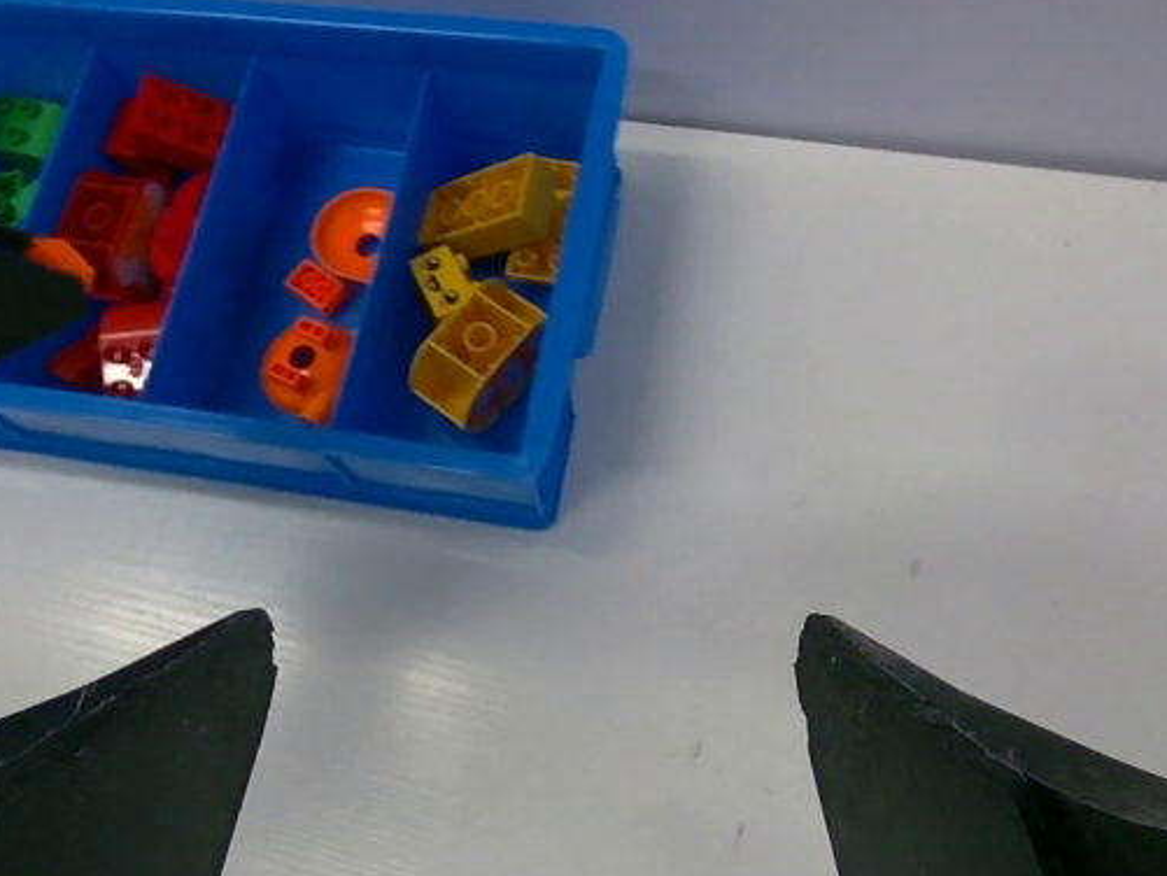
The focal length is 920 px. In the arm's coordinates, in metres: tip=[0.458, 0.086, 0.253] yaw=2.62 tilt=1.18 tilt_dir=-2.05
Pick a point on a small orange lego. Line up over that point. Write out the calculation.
Small orange lego: pixel (320, 287)
Where the gripper would land: (615, 740)
Gap right in the image ~ -0.136 m
Gap up in the image ~ 0.209 m
Image right, in the arm's axes = (cos(yaw), sin(yaw)) = (cos(2.62), sin(2.62)) = (-0.867, 0.498)
Image up, in the arm's axes = (-sin(yaw), cos(yaw)) = (-0.498, -0.867)
Move = gap right * image right + gap up * image up = -0.136 * (-0.867, 0.498) + 0.209 * (-0.498, -0.867) = (0.014, -0.249) m
New position = tip + move = (0.458, 0.086) + (0.014, -0.249) = (0.472, -0.163) m
Distance to move = sqrt(0.014**2 + (-0.249)**2) = 0.249 m
Already lined up (within 0.02 m)? 0.249 >= 0.02, so no
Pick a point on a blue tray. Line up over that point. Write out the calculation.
Blue tray: pixel (392, 101)
Where the gripper would land: (615, 740)
Gap right in the image ~ -0.097 m
Gap up in the image ~ 0.288 m
Image right, in the arm's axes = (cos(yaw), sin(yaw)) = (cos(2.62), sin(2.62)) = (-0.867, 0.498)
Image up, in the arm's axes = (-sin(yaw), cos(yaw)) = (-0.498, -0.867)
Move = gap right * image right + gap up * image up = -0.097 * (-0.867, 0.498) + 0.288 * (-0.498, -0.867) = (-0.059, -0.298) m
New position = tip + move = (0.458, 0.086) + (-0.059, -0.298) = (0.399, -0.212) m
Distance to move = sqrt((-0.059)**2 + (-0.298)**2) = 0.304 m
Already lined up (within 0.02 m)? 0.304 >= 0.02, so no
